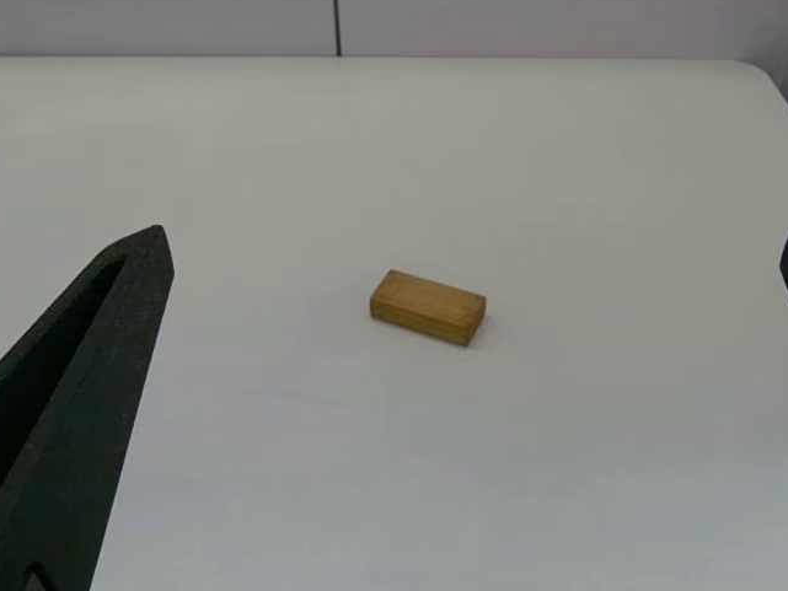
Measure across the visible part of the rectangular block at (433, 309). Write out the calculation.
True span ≈ 6.4 cm
Opposite edges: (372, 291), (482, 324)
Span in the image = √((482 - 372)² + (324 - 291)²) = 115 px
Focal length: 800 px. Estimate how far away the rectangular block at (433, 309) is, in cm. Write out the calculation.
Depth = focal length × true span / span in the image = 800 × 6.4 / 115 = 44.5 cm
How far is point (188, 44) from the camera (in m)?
0.69
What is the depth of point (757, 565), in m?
0.33
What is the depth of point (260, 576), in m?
0.33
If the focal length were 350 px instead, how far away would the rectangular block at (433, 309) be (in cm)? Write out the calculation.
Depth = focal length × true span / span in the image = 350 × 6.4 / 115 = 19.5 cm
